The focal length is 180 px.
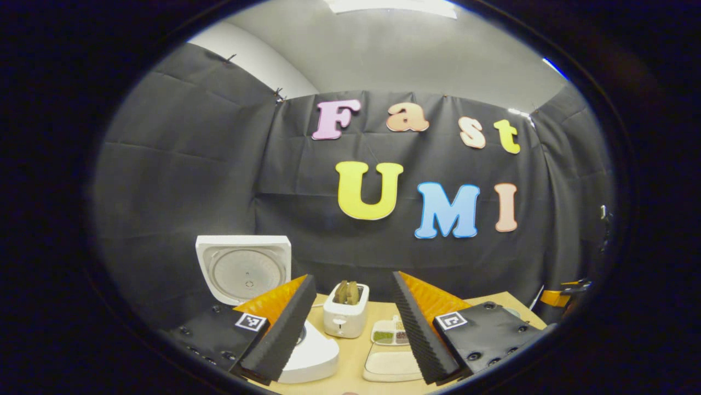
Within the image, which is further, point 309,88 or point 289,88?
point 309,88

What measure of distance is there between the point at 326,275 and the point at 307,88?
260.8 cm

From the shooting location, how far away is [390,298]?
847 mm

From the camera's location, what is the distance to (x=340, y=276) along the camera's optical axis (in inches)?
35.43

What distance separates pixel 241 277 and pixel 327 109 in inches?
44.67

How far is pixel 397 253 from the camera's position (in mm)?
865

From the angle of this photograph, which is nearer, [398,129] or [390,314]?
[390,314]

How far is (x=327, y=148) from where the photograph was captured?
3.218 ft

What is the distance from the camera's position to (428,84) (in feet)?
5.948

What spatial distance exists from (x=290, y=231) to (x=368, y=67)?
2.450 meters

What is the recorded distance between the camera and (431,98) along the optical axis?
0.885 m

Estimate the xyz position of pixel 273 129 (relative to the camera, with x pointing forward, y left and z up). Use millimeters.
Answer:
(1057, 559, 568)

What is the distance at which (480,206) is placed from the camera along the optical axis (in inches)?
30.14

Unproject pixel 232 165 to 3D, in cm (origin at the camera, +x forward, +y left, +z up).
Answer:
(82.3, 68.9, 22.6)

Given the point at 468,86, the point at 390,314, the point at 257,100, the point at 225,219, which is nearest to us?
the point at 390,314

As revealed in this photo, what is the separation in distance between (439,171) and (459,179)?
4.95 inches

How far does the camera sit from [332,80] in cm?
202.1

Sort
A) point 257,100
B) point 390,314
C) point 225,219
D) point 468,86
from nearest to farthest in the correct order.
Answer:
point 390,314, point 225,219, point 257,100, point 468,86

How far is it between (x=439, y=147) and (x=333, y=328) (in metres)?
1.086

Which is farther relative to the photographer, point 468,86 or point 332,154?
point 468,86

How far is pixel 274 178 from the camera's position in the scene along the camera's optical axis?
3.296ft

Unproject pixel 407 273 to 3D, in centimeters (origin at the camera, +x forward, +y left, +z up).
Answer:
(84.0, -30.2, -44.8)

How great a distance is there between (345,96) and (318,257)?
1.181 m
